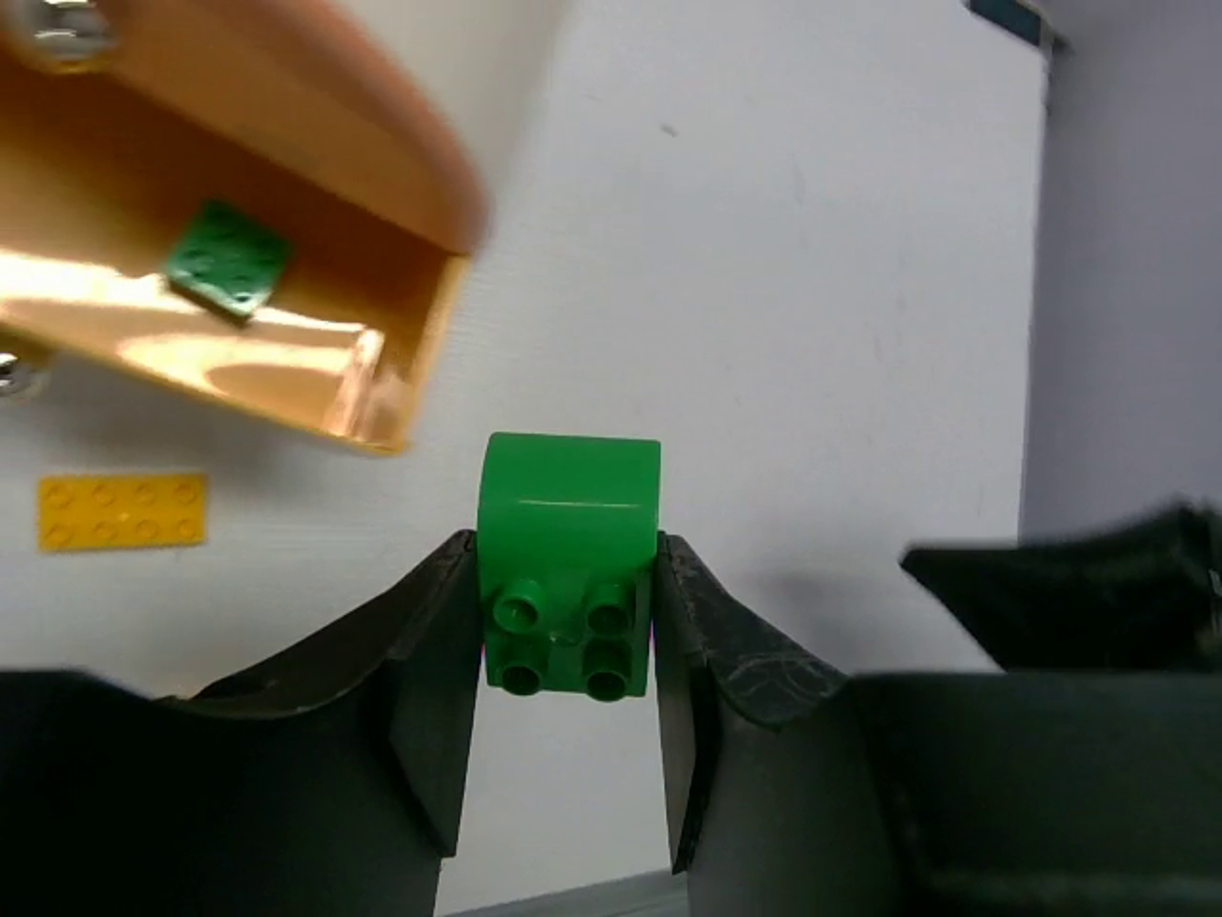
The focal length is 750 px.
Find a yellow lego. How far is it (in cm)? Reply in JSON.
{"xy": [117, 511], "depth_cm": 32.9}
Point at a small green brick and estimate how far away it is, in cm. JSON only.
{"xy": [231, 258], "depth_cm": 26.0}
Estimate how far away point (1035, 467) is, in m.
0.674
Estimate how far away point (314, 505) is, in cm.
38.6
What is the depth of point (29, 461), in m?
0.329
